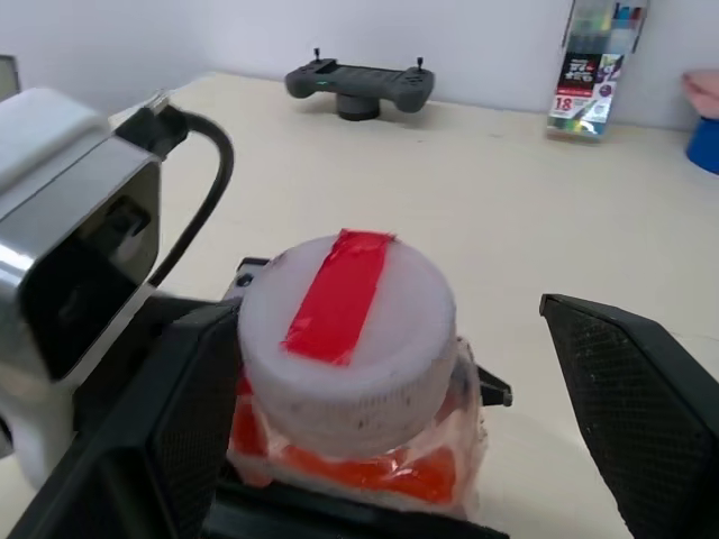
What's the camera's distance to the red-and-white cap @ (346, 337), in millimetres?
about 78 millimetres
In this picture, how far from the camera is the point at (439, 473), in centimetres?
about 11.0 centimetres
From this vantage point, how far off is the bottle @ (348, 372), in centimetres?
about 7.3 centimetres
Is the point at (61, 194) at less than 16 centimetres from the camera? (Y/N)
Y
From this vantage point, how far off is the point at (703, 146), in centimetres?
about 49.4 centimetres
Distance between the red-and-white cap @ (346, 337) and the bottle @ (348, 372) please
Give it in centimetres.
about 0.7 centimetres
